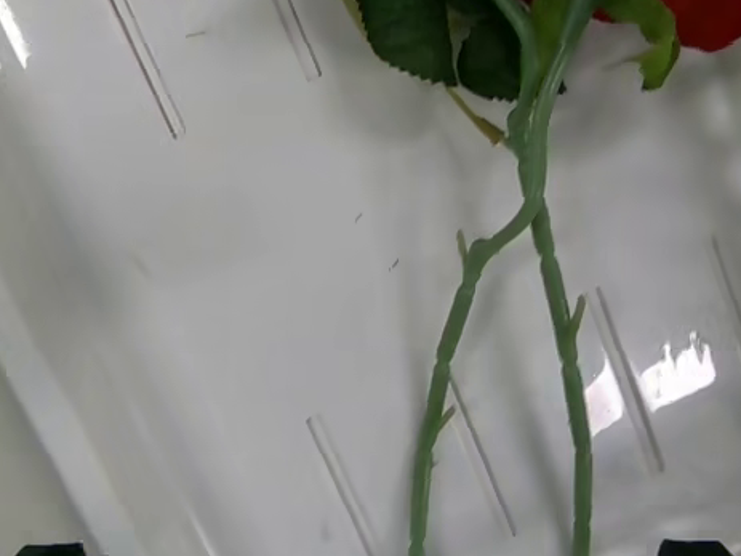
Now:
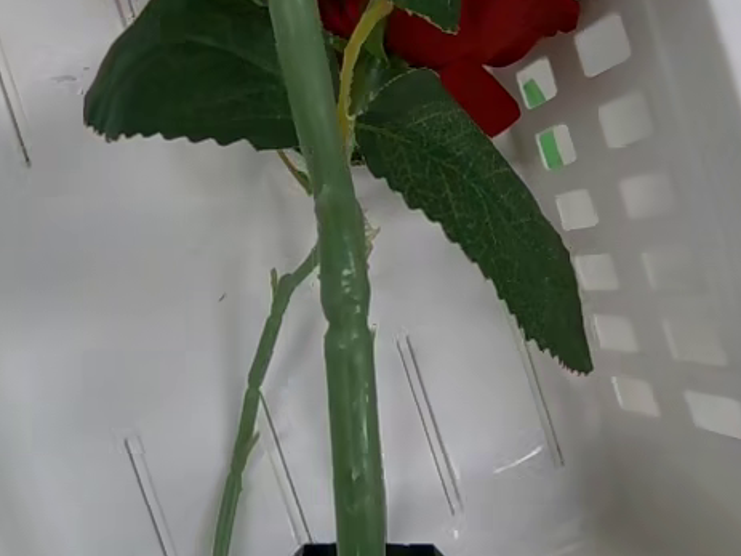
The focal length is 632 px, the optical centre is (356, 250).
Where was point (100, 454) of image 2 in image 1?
[284, 437]
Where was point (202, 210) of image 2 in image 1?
[366, 171]
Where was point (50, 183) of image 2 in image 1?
[199, 157]
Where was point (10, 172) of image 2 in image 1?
[155, 149]
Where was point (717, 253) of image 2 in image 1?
out of view
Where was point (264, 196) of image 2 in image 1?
[434, 148]
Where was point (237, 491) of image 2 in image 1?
[427, 465]
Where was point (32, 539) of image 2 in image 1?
[228, 521]
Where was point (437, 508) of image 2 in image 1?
[637, 470]
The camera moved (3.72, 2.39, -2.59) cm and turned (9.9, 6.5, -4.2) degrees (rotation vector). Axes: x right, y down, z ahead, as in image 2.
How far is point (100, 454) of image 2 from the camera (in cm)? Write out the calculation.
Same point in image 1: (284, 437)
Lens distortion: small
Without the rotation = (284, 437) rotated by (-9.9, -6.5, 4.2) degrees = (183, 560)
Shift in y = 560 - 454 = 106 px
Pixels from centre = 560 - 250 = 310 px
Depth = (focal length * move down - pixels from centre * move ahead) / shift = (632 * 2.39 - 310 * (-2.59)) / 106 = (1510.48 - (-802.9)) / 106 = 2313.38 / 106 = 21.8 cm
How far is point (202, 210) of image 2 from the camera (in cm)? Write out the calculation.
Same point in image 1: (366, 171)
Lens distortion: small
Without the rotation = (366, 171) rotated by (-9.9, -6.5, 4.2) degrees = (296, 279)
Shift in x = 296 - 202 = 94 px
Pixels from centre = 296 - 356 = -60 px
Depth = (focal length * move right - pixels from centre * move ahead) / shift = (632 * 3.72 - (-60) * (-2.59)) / 94 = (2351.04 - 155.4) / 94 = 2195.64 / 94 = 23.4 cm
